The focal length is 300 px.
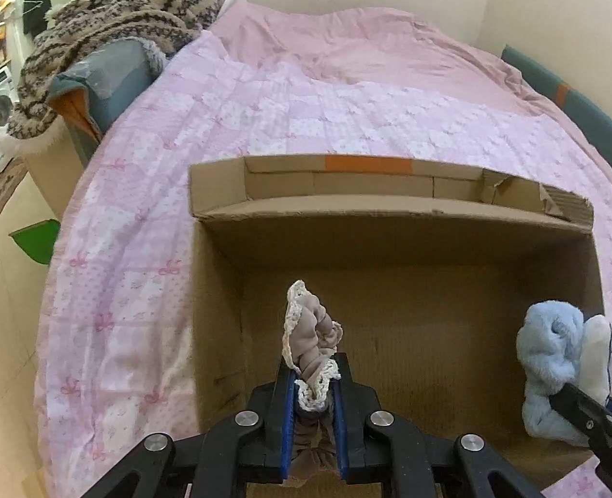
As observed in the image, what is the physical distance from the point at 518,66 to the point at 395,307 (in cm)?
146.1

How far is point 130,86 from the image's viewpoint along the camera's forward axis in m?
0.38

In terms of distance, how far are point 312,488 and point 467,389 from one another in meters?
0.15

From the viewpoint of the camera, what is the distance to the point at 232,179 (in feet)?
0.79

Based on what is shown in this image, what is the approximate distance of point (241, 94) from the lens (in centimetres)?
50.3

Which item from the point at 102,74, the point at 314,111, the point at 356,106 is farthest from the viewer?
the point at 356,106

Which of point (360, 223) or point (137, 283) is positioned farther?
point (137, 283)

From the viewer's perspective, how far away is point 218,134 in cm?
41.5

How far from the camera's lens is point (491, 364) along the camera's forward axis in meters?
0.22

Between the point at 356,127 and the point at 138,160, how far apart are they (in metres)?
0.37

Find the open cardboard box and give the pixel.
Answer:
(219,321)

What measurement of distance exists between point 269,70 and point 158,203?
48.8 centimetres

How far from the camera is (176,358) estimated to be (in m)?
0.23

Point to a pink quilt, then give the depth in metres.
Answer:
(316, 98), 0.575 metres

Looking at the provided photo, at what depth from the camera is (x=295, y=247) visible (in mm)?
185

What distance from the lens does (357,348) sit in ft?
0.72

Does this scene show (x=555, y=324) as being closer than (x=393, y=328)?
Yes

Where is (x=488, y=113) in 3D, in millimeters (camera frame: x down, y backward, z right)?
(-408, -680, 515)

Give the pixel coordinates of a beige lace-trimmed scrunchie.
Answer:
(311, 336)

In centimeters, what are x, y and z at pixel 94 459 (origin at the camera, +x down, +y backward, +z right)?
(17.7, -16.3, -19.2)
